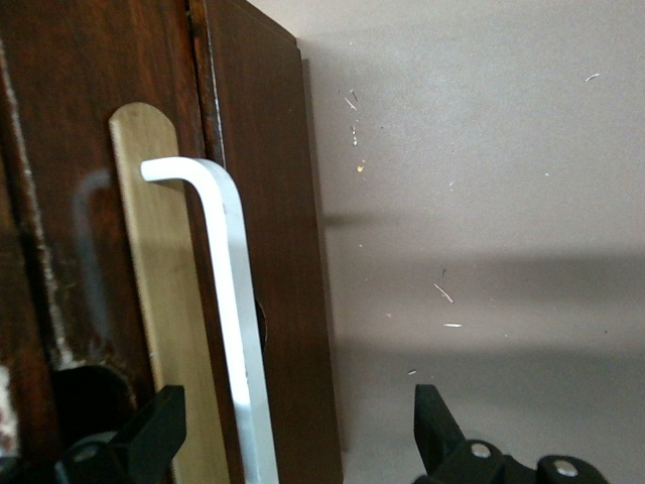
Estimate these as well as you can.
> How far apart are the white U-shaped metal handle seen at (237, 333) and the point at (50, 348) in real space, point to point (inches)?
2 in
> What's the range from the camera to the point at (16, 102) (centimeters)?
10 cm
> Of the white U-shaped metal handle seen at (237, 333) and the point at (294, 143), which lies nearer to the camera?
the white U-shaped metal handle seen at (237, 333)
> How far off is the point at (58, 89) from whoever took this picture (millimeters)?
115 mm
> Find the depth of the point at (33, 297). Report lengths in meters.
0.11 m
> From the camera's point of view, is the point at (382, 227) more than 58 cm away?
no
